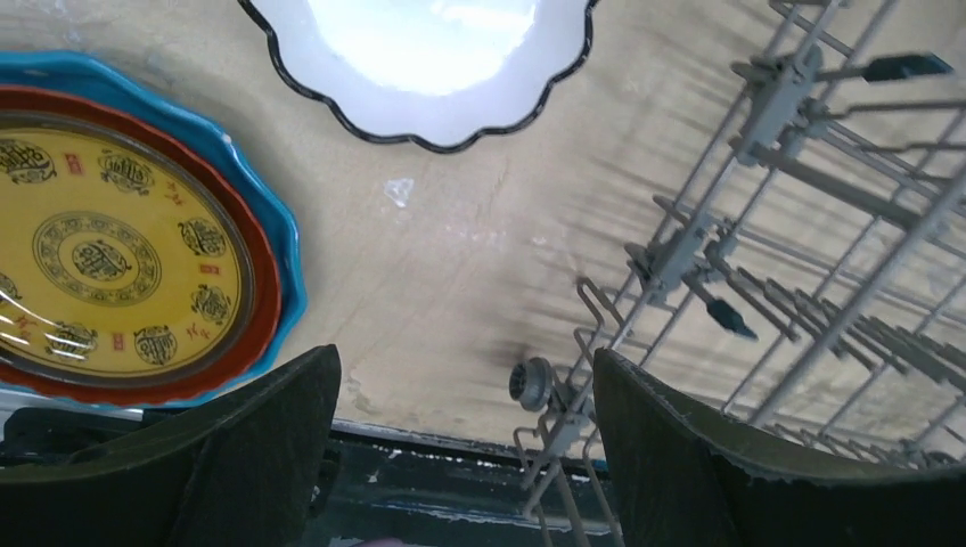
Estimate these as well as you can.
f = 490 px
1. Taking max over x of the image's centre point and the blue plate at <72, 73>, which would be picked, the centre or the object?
the centre
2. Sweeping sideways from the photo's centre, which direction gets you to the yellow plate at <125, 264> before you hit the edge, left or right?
left
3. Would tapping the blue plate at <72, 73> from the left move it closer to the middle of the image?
yes
